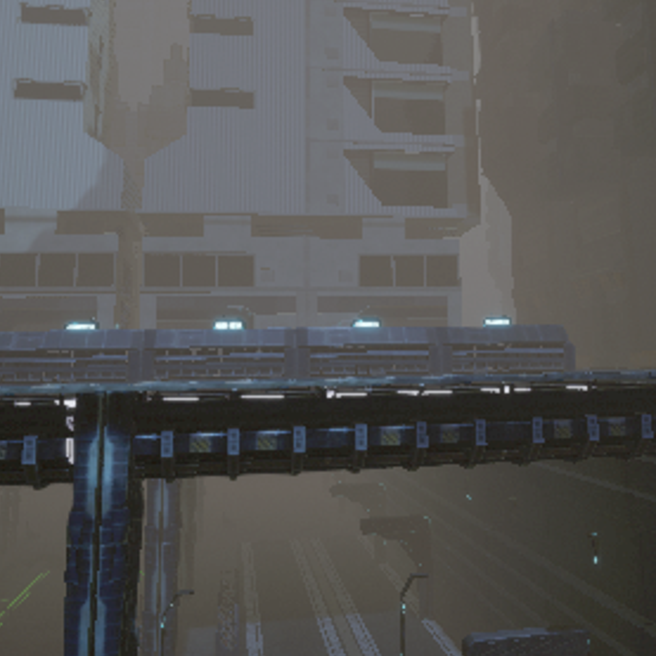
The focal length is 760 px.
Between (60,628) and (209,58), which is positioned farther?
(209,58)

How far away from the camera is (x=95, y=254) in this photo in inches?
2199

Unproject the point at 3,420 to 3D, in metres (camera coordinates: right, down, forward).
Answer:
(-6.28, 1.64, 15.81)

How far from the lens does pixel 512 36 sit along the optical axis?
6036cm

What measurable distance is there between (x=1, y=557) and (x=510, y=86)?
52108 millimetres

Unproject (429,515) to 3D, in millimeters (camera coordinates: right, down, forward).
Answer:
(5444, 9290, 40693)

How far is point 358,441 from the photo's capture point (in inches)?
657

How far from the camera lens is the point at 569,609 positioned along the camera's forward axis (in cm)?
2428

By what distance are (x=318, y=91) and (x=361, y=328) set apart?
32.1 metres

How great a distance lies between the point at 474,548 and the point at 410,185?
33.2 metres

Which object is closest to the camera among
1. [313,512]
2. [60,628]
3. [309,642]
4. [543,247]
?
[309,642]

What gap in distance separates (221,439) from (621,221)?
38766 millimetres

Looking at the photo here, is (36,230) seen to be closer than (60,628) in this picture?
No

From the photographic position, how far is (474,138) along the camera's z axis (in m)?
62.6

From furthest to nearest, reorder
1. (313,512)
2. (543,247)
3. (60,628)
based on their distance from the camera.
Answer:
(313,512) → (543,247) → (60,628)

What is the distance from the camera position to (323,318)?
5742 cm

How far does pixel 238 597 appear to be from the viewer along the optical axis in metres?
42.0

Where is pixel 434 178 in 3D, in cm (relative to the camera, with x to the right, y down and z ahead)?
(873, -1230, 5949)

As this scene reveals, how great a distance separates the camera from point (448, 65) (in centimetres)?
6268

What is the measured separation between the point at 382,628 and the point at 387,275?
87.6 ft

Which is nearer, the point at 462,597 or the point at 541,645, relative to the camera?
the point at 541,645

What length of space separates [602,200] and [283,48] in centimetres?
2735

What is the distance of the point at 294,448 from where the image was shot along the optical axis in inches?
651
